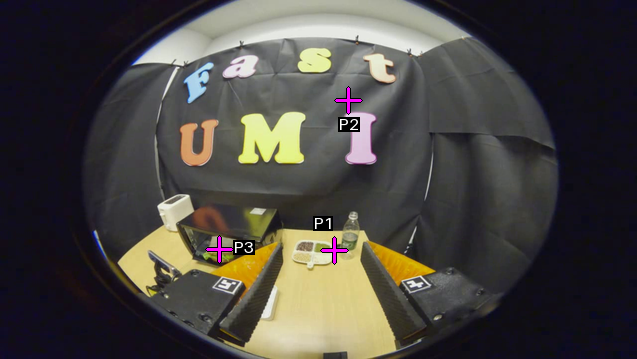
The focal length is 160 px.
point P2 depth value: 28 in
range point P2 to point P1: 32 in
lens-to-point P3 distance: 18 in
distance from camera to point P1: 25 in
